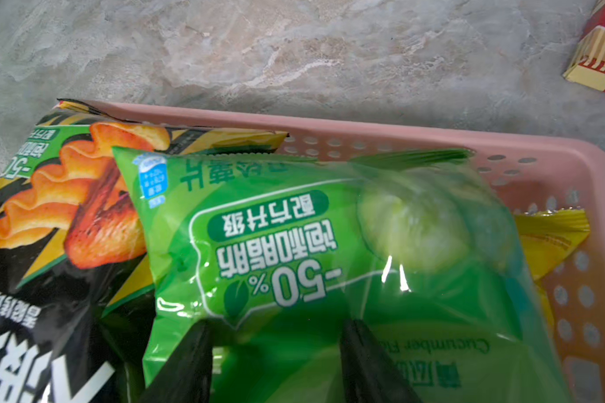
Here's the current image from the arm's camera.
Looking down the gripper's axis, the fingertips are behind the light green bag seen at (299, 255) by 0.5 cm.
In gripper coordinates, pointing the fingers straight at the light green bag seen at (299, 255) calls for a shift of 0.7 cm to the right and 2.7 cm up.
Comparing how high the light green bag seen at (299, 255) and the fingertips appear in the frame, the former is higher.
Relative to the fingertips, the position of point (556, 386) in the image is lower.
